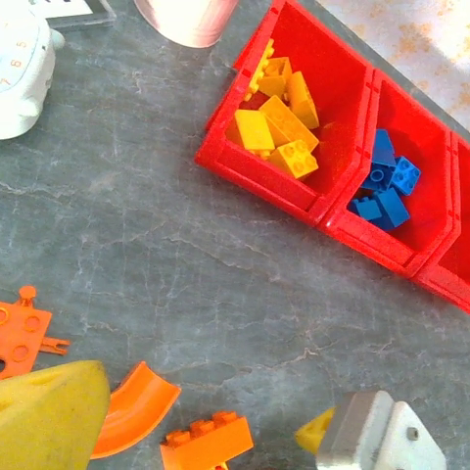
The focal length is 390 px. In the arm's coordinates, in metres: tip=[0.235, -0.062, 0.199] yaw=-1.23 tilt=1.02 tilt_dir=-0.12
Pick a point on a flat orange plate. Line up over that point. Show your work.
Flat orange plate: pixel (10, 338)
Where the gripper would land: (126, 394)
Error right in the image ≈ -0.064 m
Error up in the image ≈ 0.028 m
Image right, in the arm's axes = (cos(yaw), sin(yaw)) = (cos(-1.23), sin(-1.23)) = (0.334, -0.942)
Image up, in the arm's axes = (-sin(yaw), cos(yaw)) = (0.942, 0.334)
Move = error right × image right + error up × image up = -0.064 × (0.334, -0.942) + 0.028 × (0.942, 0.334) = (0.005, 0.070) m
Target = tip + move = (0.235, -0.062) + (0.005, 0.070) = (0.240, 0.008) m
Distance to move = √(0.005² + 0.070²) = 0.070 m
Lined up already (within 0.02 m)? 0.070 ≥ 0.02, so no
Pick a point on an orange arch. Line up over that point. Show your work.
Orange arch: pixel (137, 401)
Where the gripper would land: (126, 394)
Error right in the image ≈ 0.007 m
Error up in the image ≈ -0.004 m
Image right, in the arm's axes = (cos(yaw), sin(yaw)) = (cos(-1.23), sin(-1.23)) = (0.334, -0.942)
Image up, in the arm's axes = (-sin(yaw), cos(yaw)) = (0.942, 0.334)
Move = error right × image right + error up × image up = 0.007 × (0.334, -0.942) + (-0.004) × (0.942, 0.334) = (-0.001, -0.008) m
Target = tip + move = (0.235, -0.062) + (-0.001, -0.008) = (0.234, -0.070) m
Distance to move = √((-0.001)² + (-0.008)²) = 0.008 m
Lined up already (within 0.02 m)? 0.008 < 0.02, so yes
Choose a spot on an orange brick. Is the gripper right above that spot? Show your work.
Orange brick: pixel (206, 443)
Where the gripper would land: (126, 394)
Error right in the image ≈ 0.047 m
Error up in the image ≈ -0.026 m
Image right, in the arm's axes = (cos(yaw), sin(yaw)) = (cos(-1.23), sin(-1.23)) = (0.334, -0.942)
Image up, in the arm's axes = (-sin(yaw), cos(yaw)) = (0.942, 0.334)
Move = error right × image right + error up × image up = 0.047 × (0.334, -0.942) + (-0.026) × (0.942, 0.334) = (-0.009, -0.053) m
Target = tip + move = (0.235, -0.062) + (-0.009, -0.053) = (0.226, -0.115) m
Distance to move = √((-0.009)² + (-0.053)²) = 0.054 m
Lined up (within 0.02 m)? 0.054 ≥ 0.02, so no
